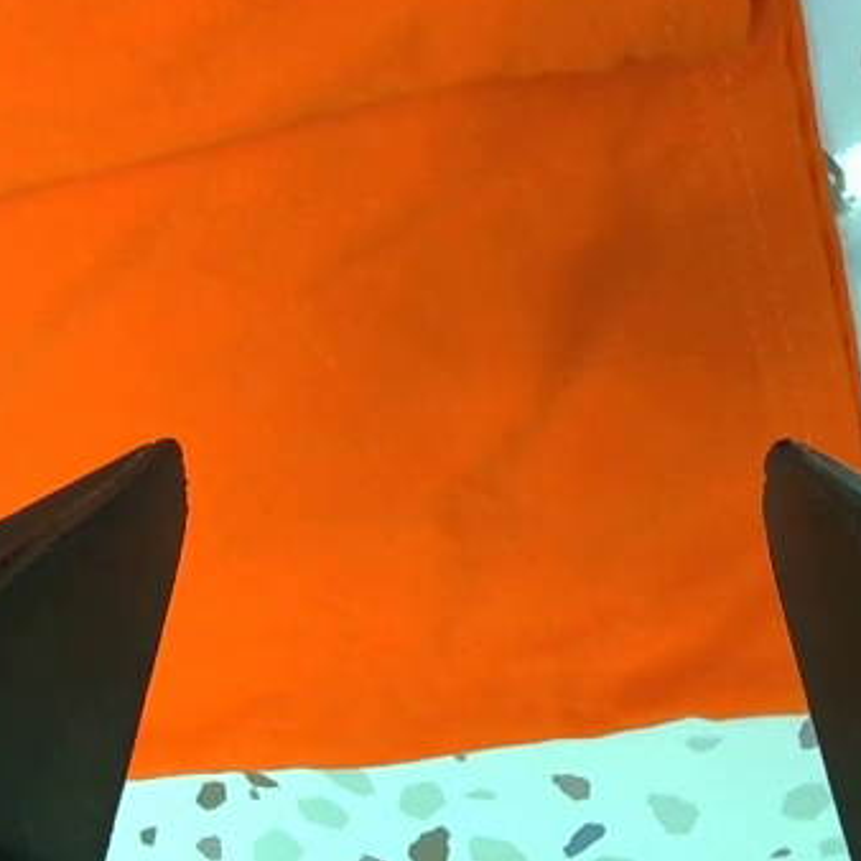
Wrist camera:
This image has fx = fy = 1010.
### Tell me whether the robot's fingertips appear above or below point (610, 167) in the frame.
The robot's fingertips appear below point (610, 167) in the frame.

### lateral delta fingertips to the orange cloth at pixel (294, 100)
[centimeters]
3.7 cm to the left, roughly.

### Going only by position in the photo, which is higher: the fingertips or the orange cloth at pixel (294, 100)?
In the photo, the orange cloth at pixel (294, 100) appears higher than the fingertips.

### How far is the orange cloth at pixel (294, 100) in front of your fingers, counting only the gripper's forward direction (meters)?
Still 0.088 m.

